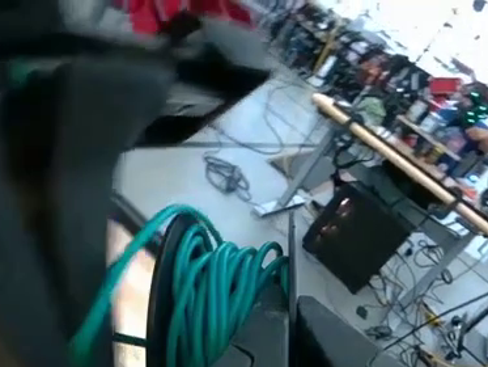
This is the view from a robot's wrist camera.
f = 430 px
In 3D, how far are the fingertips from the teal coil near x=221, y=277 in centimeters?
approx. 2.1 centimetres
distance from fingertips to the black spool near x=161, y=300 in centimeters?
approx. 3.4 centimetres
